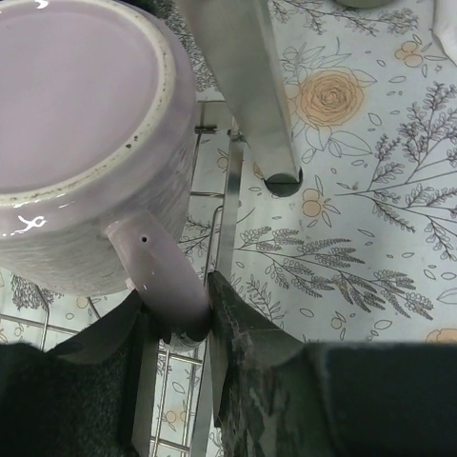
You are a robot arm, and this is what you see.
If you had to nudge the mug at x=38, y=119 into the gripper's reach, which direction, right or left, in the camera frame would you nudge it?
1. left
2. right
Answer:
2. right
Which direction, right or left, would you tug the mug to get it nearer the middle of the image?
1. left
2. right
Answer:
2. right
